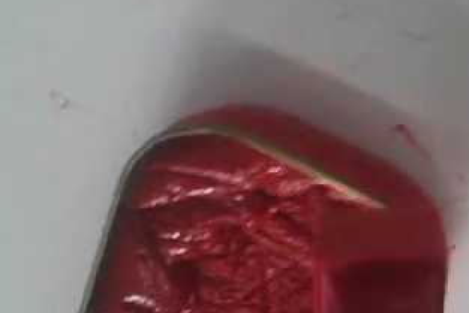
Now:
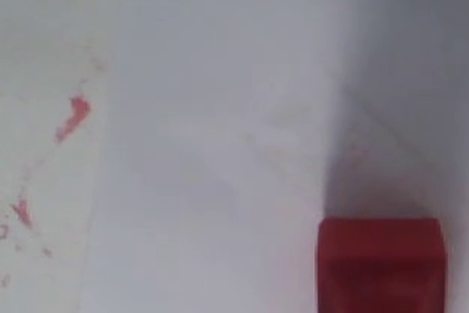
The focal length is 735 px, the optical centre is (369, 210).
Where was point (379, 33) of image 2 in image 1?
out of view
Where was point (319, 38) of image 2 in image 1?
out of view
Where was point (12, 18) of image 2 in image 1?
out of view
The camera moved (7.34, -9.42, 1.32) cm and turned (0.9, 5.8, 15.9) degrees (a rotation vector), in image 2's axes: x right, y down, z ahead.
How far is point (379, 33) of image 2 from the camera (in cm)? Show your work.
Match in image 1: out of view, so can't triangulate
Depth by eye ≈ 11.8 cm
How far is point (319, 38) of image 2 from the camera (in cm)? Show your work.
Match in image 1: out of view, so can't triangulate
Depth by eye ≈ 11.8 cm
